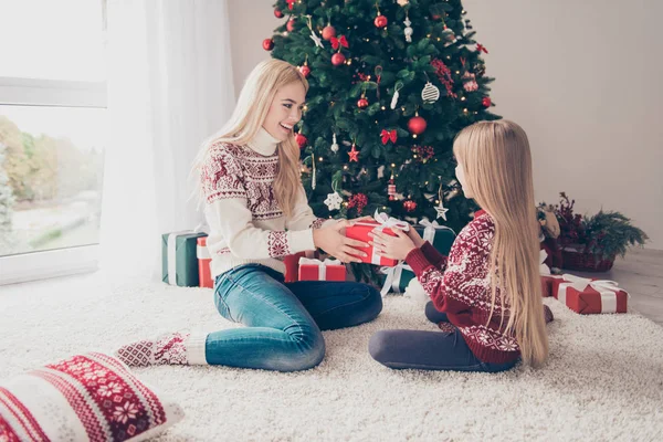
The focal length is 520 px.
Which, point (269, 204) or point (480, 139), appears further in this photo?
point (269, 204)

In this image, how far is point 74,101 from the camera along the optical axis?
8.77 ft

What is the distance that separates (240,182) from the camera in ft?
5.47

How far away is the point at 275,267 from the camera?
1793 mm

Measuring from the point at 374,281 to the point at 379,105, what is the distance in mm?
782

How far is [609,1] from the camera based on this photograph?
10.5ft

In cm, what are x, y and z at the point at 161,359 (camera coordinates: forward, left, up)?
(150, 49, -40)

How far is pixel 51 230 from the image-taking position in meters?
2.80

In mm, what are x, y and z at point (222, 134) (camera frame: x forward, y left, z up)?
(1745, 364, 290)

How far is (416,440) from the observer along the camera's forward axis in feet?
3.77

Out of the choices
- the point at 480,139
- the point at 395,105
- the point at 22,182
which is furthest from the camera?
the point at 22,182

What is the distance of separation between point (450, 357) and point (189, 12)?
219cm

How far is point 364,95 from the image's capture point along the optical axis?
216 cm

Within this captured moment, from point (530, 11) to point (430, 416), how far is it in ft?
9.87

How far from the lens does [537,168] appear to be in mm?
3523

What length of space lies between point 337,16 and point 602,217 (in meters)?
1.79

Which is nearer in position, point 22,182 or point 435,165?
point 435,165

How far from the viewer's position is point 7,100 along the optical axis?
2471 millimetres

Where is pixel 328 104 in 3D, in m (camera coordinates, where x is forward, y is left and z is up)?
(2.31, 0.01, 0.52)

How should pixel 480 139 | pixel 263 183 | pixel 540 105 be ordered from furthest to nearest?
pixel 540 105 → pixel 263 183 → pixel 480 139

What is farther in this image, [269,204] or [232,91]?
[232,91]

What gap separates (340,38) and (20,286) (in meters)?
1.89

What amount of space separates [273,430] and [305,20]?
67.6 inches
